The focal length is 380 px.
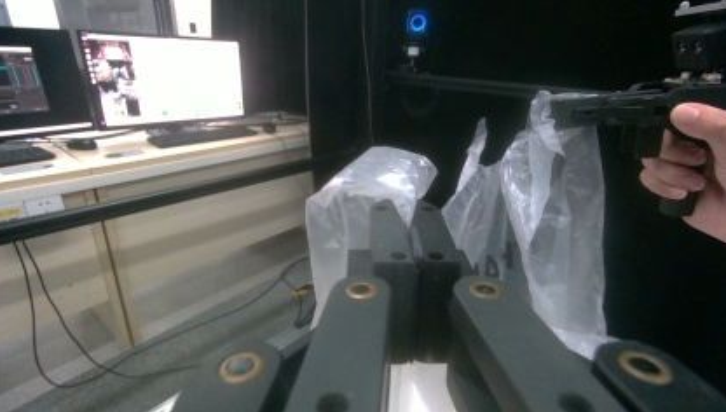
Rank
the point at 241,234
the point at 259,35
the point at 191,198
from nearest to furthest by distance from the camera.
the point at 191,198 < the point at 241,234 < the point at 259,35

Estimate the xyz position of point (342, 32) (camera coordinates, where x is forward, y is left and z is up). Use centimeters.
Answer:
(138.8, 7.4, 63.7)

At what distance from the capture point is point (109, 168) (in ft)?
4.060

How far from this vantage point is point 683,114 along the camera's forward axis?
0.260 m

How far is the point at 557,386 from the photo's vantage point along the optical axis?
49mm

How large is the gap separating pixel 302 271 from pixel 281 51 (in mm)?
1203

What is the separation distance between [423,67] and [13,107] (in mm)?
1443

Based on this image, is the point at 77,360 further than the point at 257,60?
No

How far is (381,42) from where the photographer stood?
1.445 m

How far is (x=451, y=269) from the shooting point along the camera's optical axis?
81 millimetres

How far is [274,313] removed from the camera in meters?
1.721

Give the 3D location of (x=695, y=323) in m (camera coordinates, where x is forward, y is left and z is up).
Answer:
(1.024, -0.910, -0.323)

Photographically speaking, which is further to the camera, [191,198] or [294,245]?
[294,245]

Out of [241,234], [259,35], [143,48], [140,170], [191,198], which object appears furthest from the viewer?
[259,35]

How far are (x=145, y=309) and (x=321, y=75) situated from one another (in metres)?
1.263

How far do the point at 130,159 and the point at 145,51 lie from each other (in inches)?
19.30

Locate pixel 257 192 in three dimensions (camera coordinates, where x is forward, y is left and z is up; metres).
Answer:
(1.760, 0.489, 0.060)

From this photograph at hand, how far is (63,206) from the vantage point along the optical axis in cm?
115.7

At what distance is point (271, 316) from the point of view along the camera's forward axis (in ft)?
5.567

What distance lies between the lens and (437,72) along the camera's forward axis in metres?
1.450

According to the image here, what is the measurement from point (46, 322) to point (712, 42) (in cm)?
165.1

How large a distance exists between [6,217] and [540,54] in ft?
5.398
